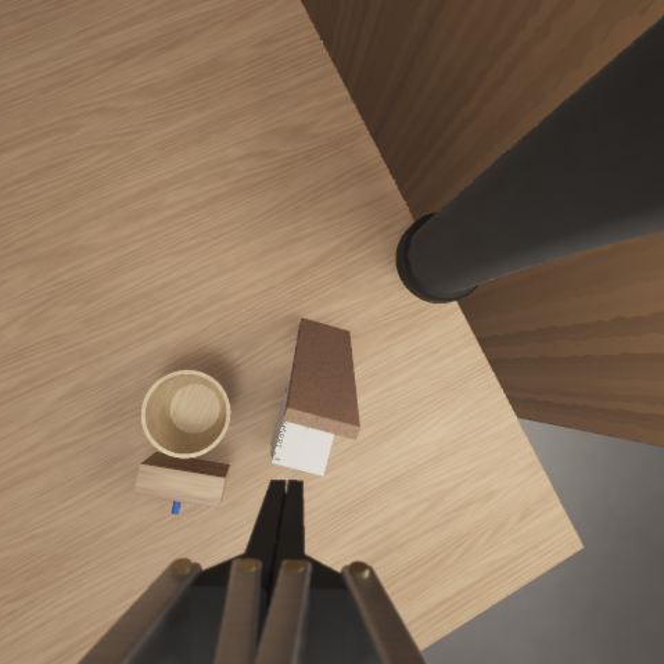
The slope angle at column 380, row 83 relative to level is 90°.
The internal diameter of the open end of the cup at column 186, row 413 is 6.6 cm.
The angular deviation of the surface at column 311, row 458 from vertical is 90°.
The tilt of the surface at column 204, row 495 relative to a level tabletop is 0°.
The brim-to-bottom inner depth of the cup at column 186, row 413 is 4.8 cm.
